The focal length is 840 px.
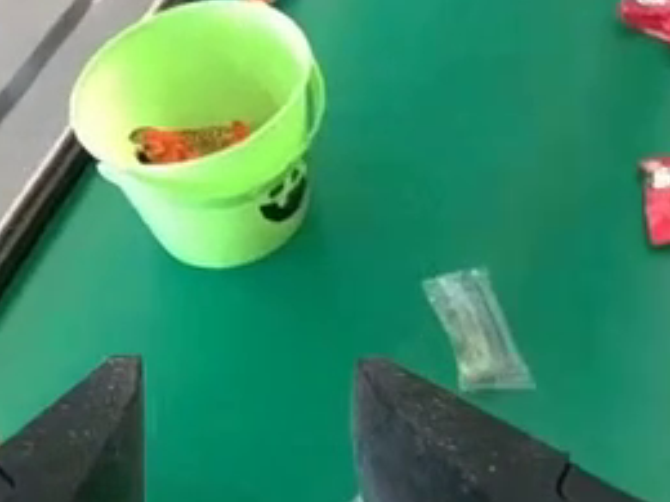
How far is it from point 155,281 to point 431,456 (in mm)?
479

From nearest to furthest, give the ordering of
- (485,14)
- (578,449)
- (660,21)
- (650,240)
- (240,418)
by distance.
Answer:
(578,449) → (240,418) → (650,240) → (660,21) → (485,14)

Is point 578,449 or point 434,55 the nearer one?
point 578,449

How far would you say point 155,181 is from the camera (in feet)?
1.476

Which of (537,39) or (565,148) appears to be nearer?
(565,148)

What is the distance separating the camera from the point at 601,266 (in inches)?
20.11

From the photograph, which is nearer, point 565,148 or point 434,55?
point 565,148

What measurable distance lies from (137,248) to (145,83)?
0.113 metres

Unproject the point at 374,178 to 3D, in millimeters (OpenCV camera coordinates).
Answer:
(24, -48, 576)

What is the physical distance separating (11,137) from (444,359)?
67.81 inches

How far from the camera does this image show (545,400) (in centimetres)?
46.5

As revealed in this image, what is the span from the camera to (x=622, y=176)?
0.550m

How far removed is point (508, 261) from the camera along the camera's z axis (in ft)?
1.711

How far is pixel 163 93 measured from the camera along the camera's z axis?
0.548 m

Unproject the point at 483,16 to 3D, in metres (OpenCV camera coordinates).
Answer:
(0.108, -0.177, 0.659)

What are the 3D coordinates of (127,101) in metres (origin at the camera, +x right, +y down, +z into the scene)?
(-0.135, -0.097, 0.529)

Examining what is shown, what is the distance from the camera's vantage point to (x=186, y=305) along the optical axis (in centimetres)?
53.0

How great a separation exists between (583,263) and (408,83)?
0.192 m

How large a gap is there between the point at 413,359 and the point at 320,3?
344 millimetres

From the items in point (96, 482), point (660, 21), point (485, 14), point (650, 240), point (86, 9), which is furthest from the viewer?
point (86, 9)

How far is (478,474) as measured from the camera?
0.077m

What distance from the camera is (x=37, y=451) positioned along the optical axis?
0.073 metres

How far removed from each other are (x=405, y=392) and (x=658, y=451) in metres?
0.385
